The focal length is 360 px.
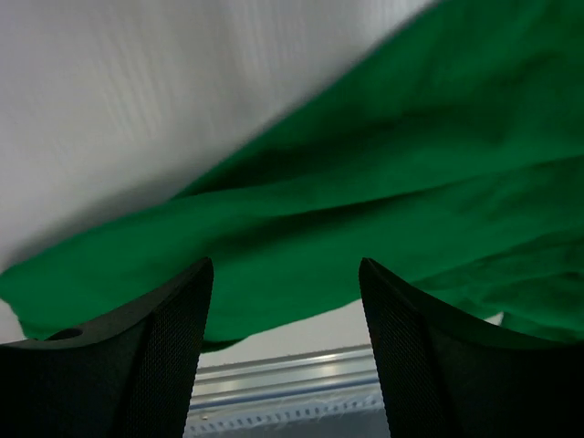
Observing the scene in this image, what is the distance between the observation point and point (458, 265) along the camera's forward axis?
0.785ft

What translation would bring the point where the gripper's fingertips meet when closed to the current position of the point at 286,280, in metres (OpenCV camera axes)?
(-0.001, 0.022, 0.091)

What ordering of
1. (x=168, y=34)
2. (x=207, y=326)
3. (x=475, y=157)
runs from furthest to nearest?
1. (x=207, y=326)
2. (x=475, y=157)
3. (x=168, y=34)

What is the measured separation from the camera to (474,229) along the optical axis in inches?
8.66

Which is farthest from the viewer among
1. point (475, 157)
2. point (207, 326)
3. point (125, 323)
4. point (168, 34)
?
point (207, 326)

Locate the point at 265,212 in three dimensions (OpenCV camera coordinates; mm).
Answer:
(-14, -5, 188)

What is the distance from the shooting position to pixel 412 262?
9.23 inches

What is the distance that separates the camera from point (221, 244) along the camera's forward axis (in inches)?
8.58

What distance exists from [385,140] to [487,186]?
7.0 centimetres

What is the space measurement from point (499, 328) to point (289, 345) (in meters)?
0.268

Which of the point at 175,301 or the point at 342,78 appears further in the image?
the point at 342,78

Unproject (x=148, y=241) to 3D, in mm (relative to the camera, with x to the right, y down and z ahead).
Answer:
(-83, 12, 206)

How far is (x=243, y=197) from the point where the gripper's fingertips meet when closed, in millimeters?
52

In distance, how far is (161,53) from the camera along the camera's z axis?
163mm

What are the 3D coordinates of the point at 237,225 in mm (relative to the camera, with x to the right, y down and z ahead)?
(-32, 3, 209)

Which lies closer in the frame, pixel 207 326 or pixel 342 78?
pixel 342 78

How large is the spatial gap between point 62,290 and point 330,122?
0.196 meters

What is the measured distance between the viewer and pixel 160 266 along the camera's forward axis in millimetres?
225

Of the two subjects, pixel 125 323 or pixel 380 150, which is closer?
pixel 125 323

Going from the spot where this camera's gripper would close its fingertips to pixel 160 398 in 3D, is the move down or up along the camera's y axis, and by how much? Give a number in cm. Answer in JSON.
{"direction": "down", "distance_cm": 2.5}

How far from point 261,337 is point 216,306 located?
75mm

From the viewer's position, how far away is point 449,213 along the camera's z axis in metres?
0.211

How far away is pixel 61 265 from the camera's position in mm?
213

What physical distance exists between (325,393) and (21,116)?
1.171 feet

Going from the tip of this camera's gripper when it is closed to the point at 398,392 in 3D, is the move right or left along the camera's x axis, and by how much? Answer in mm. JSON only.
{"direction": "right", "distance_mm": 32}

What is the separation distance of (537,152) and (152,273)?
232 mm

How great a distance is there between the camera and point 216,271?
0.228 meters
